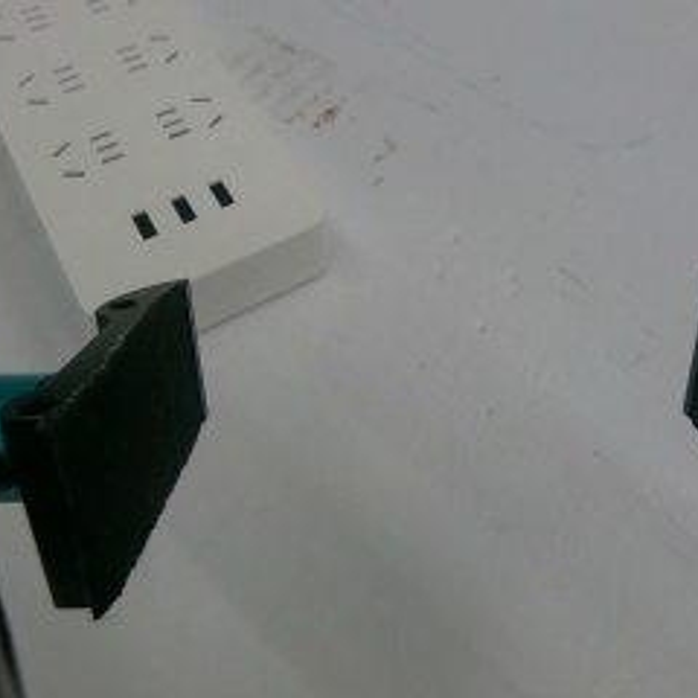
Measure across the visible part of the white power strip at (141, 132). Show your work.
Actual span ≈ 8.3 cm
Edge pixels: (28, 186), (236, 88)
Span in the image = √((236 − 28)² + (186 − 88)²) = 230 px
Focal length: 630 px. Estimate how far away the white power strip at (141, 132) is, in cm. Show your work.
Distance from the camera = focal length × actual span ÷ span in the image = 630 × 8.3 ÷ 230 = 22.7 cm
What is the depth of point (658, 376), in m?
0.228
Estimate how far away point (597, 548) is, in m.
0.198
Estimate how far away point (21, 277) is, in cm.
23.3
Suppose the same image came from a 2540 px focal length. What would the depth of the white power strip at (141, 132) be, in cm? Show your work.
Distance from the camera = focal length × actual span ÷ span in the image = 2540 × 8.3 ÷ 230 = 91.7 cm
